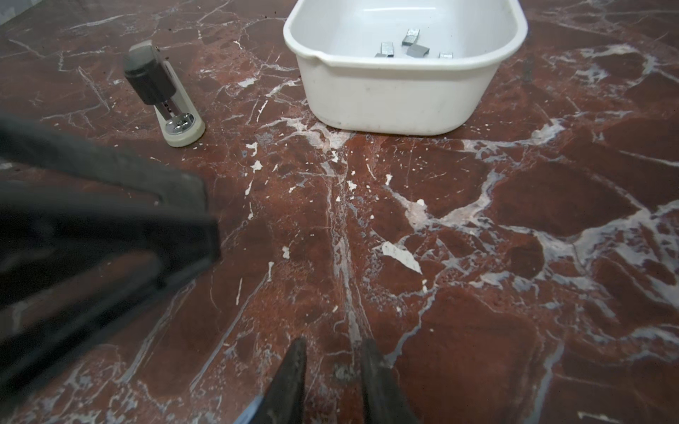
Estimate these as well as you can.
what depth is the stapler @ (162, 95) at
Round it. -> About 19 cm from the camera.
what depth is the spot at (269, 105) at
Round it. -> About 24 cm from the camera.
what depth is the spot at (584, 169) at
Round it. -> About 17 cm from the camera.
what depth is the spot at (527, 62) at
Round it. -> About 24 cm from the camera.
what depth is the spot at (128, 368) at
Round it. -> About 13 cm from the camera.
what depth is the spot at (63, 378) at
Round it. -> About 13 cm from the camera.
